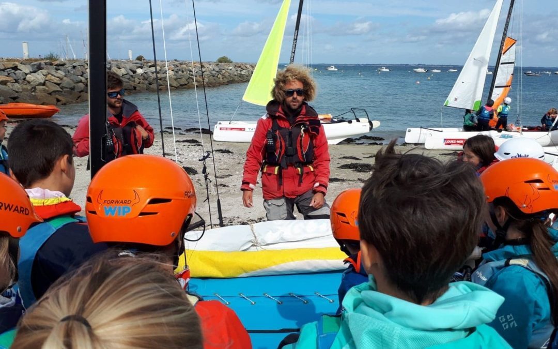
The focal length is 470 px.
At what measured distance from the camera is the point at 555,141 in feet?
48.3

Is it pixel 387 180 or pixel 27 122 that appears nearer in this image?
pixel 387 180

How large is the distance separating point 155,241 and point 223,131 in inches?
526

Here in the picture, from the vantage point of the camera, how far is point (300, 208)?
4074 millimetres

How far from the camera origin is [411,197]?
112 cm

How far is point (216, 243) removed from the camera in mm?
3908

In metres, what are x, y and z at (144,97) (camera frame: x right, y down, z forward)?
(-9.71, -5.57, 34.38)

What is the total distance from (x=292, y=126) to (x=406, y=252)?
112 inches

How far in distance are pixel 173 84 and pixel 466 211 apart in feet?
142

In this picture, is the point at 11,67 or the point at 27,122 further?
the point at 11,67

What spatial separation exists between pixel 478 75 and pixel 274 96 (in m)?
16.8

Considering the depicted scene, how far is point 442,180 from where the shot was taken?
1132mm

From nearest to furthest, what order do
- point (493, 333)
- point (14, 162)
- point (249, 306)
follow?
1. point (493, 333)
2. point (14, 162)
3. point (249, 306)

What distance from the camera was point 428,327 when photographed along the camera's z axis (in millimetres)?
1015

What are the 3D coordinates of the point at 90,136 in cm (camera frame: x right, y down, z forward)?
(-112, -23, 282)

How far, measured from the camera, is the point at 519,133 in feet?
46.9

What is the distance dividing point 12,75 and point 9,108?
48.9ft

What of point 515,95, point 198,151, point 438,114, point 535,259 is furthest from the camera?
point 515,95

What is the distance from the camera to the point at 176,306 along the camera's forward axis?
36.3 inches

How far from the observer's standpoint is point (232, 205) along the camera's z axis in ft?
23.4

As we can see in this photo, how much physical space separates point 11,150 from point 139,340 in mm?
1791

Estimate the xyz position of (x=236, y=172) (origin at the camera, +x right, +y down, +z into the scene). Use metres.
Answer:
(-0.87, -0.03, 9.71)

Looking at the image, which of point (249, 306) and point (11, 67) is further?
point (11, 67)
